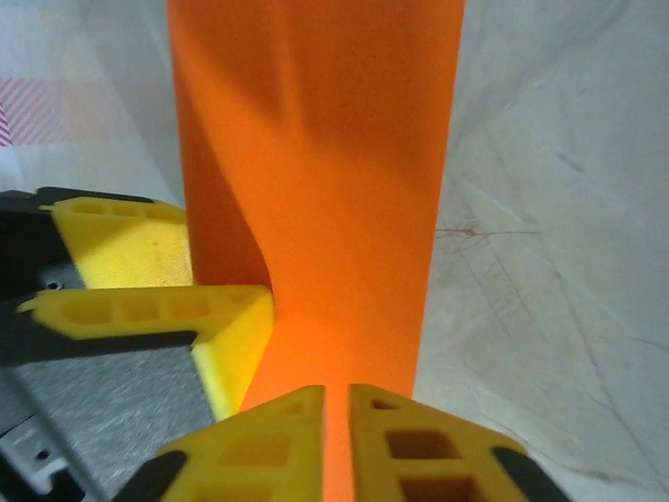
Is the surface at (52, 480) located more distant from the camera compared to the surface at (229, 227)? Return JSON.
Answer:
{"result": false}
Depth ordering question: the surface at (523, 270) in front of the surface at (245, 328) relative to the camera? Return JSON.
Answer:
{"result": true}
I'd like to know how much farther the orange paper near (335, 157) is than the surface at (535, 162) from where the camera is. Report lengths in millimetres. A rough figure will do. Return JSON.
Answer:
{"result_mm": 30}
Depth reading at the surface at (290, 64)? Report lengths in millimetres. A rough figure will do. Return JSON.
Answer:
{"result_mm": 102}
